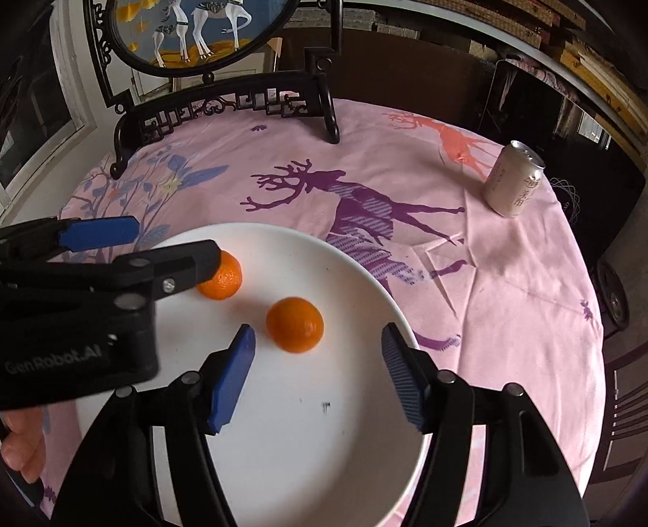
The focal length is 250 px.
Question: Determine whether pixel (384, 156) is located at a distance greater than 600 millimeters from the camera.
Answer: no

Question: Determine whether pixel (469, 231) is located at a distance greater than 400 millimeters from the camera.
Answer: no

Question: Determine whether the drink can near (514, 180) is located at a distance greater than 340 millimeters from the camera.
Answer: no

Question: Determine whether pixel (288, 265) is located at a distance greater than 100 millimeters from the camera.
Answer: yes

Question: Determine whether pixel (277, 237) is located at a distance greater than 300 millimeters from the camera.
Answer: no

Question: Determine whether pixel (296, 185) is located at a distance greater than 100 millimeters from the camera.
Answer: yes

